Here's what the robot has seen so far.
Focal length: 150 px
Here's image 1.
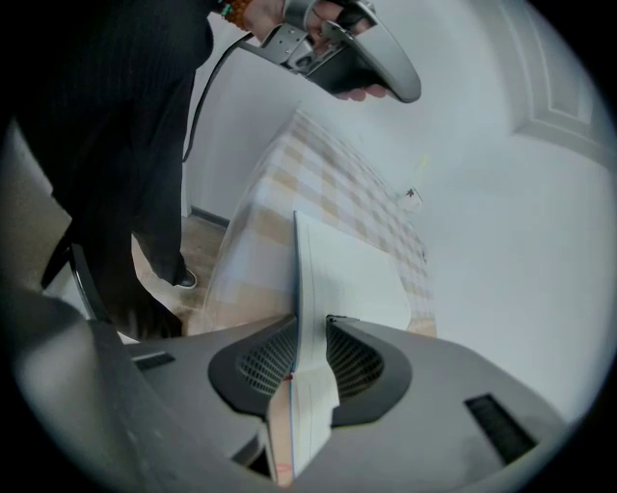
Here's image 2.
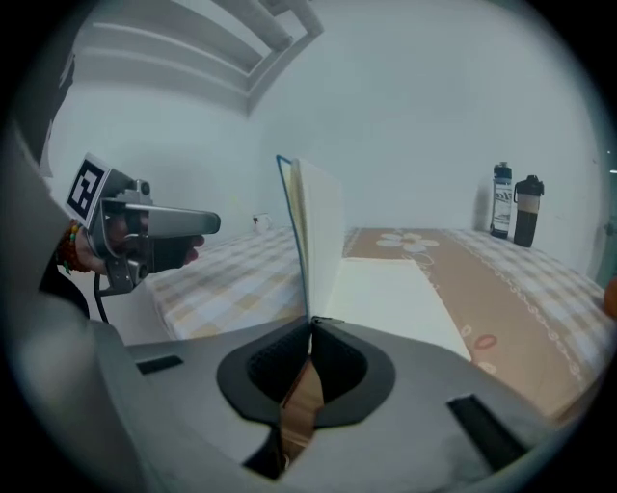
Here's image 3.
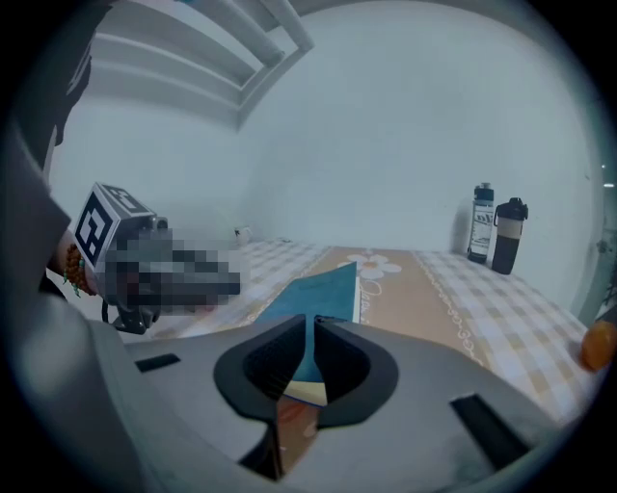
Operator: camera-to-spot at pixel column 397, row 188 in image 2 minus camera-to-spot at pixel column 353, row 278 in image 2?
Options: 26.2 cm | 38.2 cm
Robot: 26.2 cm
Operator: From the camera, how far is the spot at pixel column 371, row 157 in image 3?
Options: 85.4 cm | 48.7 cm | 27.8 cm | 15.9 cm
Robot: 48.7 cm
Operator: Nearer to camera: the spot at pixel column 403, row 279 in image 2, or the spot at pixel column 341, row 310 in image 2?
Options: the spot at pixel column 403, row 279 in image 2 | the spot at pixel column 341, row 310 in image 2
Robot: the spot at pixel column 341, row 310 in image 2
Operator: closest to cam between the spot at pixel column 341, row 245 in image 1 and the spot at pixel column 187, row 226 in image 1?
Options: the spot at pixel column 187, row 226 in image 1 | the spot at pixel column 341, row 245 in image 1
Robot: the spot at pixel column 341, row 245 in image 1
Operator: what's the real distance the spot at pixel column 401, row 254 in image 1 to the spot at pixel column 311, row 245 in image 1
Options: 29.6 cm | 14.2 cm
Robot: 29.6 cm
